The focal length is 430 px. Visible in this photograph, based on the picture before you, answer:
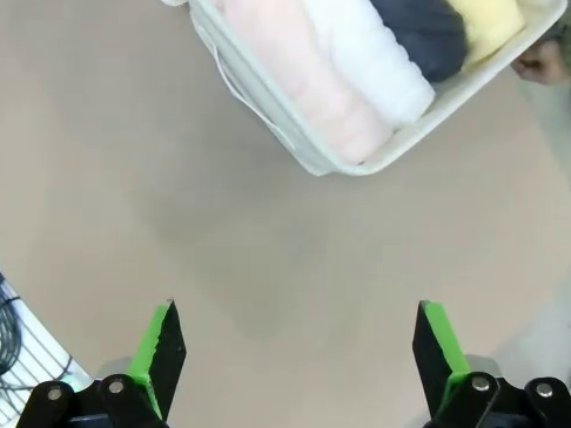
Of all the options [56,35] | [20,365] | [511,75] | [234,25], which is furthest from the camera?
[20,365]

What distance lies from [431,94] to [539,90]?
1.41m

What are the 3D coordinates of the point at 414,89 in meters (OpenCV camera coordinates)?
(0.111, -0.107, 0.345)

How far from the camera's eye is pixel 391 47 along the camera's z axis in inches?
13.49

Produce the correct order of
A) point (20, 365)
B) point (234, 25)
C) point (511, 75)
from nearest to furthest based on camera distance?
point (234, 25) < point (511, 75) < point (20, 365)

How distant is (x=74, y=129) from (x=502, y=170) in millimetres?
472

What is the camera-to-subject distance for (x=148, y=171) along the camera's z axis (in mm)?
405

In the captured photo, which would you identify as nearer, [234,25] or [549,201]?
[234,25]

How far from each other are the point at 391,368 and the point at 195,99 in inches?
14.64

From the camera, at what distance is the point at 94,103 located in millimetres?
387

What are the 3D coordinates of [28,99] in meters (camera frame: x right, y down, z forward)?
(-0.267, -0.117, 0.376)

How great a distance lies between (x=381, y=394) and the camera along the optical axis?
0.48 metres

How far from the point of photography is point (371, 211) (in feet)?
1.44

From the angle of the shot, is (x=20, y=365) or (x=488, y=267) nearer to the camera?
(x=488, y=267)

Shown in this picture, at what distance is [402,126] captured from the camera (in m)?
0.34

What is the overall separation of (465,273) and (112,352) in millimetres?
410

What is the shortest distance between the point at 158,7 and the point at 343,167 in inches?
10.33

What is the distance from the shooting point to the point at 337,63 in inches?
13.11

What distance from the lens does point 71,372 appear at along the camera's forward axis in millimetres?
567

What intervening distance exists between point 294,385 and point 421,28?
395mm

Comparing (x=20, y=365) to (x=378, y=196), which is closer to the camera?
(x=378, y=196)

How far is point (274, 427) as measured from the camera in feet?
1.52

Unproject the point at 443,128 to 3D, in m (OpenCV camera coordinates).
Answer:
(0.172, -0.093, 0.438)
